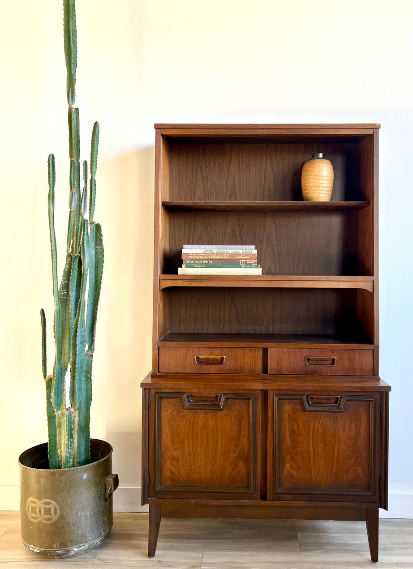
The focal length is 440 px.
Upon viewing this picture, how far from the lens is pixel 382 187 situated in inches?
83.8

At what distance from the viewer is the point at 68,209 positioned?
2.23 meters

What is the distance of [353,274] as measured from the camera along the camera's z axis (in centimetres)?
209

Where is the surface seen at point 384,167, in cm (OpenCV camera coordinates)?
(87, -57, 213)

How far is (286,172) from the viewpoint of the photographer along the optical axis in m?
2.13

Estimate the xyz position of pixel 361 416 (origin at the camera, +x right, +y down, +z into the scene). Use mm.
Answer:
(626, 532, 1773)

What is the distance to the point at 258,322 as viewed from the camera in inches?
84.7

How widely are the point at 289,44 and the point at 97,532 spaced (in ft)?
7.84

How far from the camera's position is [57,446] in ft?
6.08

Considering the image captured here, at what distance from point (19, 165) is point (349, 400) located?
1906 millimetres

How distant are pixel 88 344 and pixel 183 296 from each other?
520mm

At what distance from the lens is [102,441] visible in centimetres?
209

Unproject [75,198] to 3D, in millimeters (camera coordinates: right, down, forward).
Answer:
(-539, -356, 1817)

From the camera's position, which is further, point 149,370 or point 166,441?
point 149,370

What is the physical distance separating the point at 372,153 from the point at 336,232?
1.36 feet

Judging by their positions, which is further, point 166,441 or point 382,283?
point 382,283

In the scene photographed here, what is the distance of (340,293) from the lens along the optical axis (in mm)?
2141

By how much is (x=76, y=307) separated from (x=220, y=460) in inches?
34.0

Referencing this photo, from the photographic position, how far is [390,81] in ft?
6.93

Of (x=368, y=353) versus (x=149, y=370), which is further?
(x=149, y=370)

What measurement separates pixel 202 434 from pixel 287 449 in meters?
0.35
